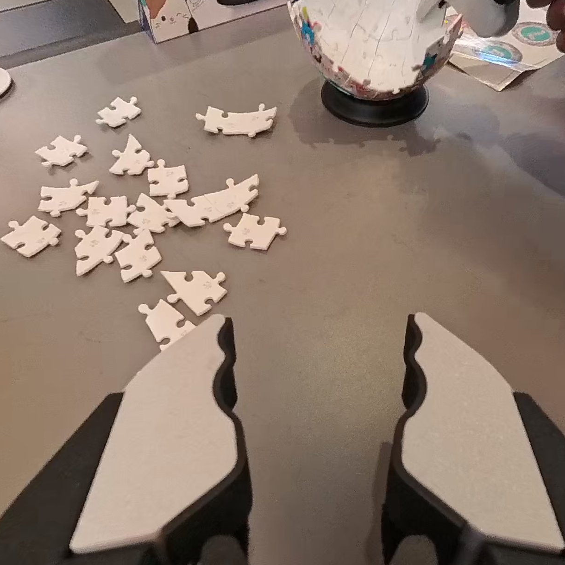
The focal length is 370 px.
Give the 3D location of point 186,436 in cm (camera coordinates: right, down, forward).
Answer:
(-2.0, 3.3, 7.6)

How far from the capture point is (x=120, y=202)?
0.288 metres

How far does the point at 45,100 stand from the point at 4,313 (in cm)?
22.0

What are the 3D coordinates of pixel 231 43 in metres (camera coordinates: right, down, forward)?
(-0.043, -0.223, 0.414)

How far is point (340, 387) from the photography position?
0.191 m

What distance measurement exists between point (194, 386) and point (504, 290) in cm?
20.2

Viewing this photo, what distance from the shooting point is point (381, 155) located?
0.981ft

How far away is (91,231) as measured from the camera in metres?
0.280

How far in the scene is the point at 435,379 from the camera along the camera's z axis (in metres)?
0.087

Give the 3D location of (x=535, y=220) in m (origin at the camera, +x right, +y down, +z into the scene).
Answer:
(0.174, -0.041, 0.247)

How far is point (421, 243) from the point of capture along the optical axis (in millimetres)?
245

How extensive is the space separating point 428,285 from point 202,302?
138 mm

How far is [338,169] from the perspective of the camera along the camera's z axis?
29.4cm

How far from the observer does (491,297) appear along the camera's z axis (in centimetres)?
21.4

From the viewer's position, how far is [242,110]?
0.347 meters

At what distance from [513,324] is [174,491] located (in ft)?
0.680
